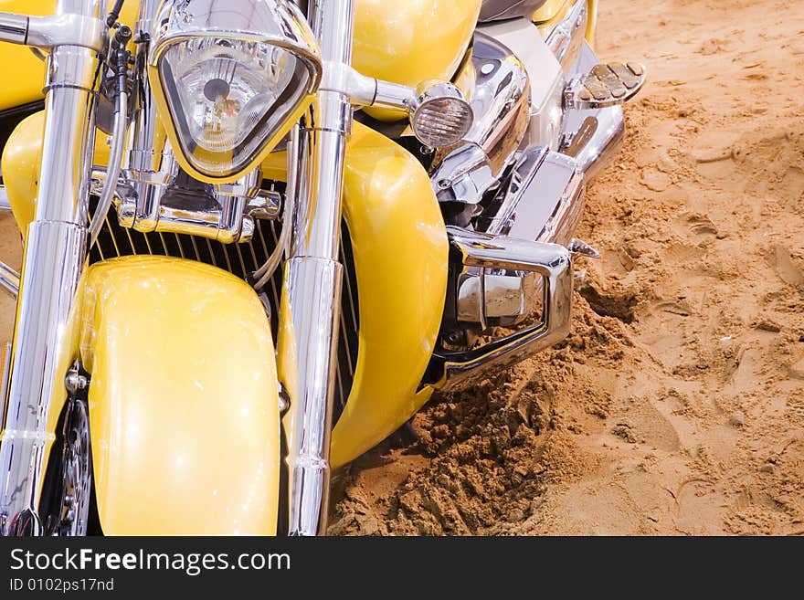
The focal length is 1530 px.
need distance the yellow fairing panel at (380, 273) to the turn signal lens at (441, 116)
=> About 27.9cm, straight-line.
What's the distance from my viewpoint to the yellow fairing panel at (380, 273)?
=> Looks like 218.0cm.
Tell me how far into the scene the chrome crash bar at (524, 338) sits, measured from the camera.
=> About 234.2cm.
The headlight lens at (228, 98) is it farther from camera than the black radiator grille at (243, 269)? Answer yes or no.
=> no
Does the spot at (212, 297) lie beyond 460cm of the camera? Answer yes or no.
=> no
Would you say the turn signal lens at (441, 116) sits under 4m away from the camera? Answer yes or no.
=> yes
